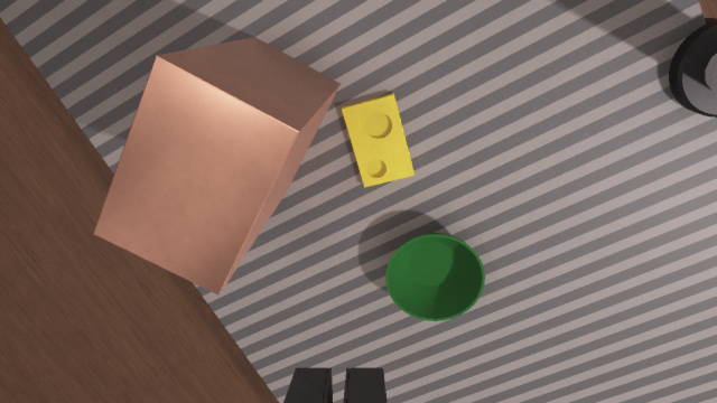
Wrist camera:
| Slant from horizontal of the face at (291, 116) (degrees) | 90 |
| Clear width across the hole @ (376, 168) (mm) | 22 |
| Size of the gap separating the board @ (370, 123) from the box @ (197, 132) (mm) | 12 |
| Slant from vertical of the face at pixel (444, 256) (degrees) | 90 |
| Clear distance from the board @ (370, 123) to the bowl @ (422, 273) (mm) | 64 |
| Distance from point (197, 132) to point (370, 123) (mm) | 241 |
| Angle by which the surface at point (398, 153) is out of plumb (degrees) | 90 |
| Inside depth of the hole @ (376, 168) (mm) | 7 |
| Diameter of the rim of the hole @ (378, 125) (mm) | 28 |
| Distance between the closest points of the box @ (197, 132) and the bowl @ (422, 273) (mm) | 134 |
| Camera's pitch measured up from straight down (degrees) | 21 |
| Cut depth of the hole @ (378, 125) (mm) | 5 |
